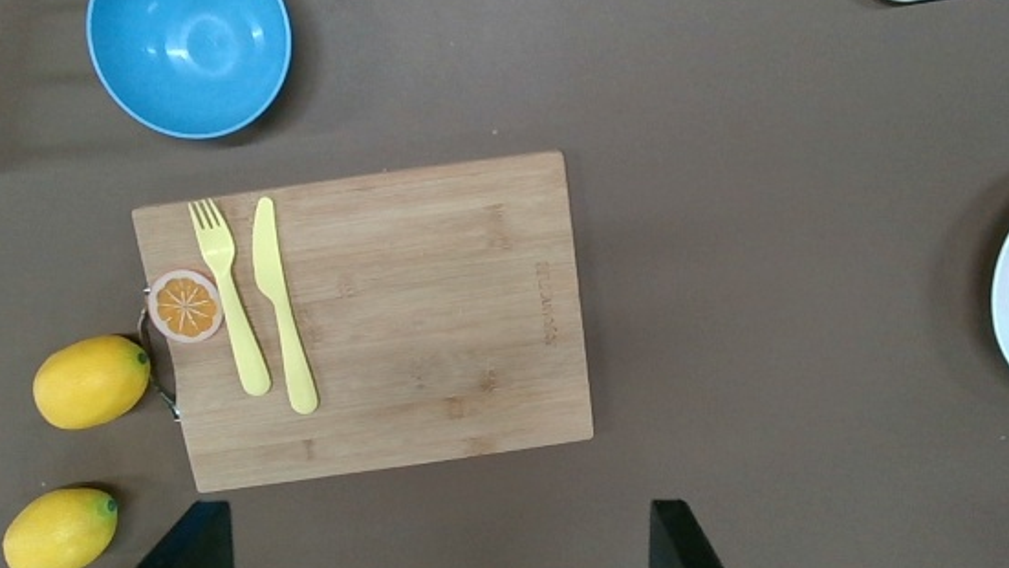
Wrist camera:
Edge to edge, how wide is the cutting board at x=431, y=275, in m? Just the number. 0.324
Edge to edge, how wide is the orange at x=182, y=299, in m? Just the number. 0.056
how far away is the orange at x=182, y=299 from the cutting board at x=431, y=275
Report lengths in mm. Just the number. 192
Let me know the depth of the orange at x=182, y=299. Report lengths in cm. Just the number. 54.4
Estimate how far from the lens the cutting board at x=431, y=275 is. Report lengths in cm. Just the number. 55.2
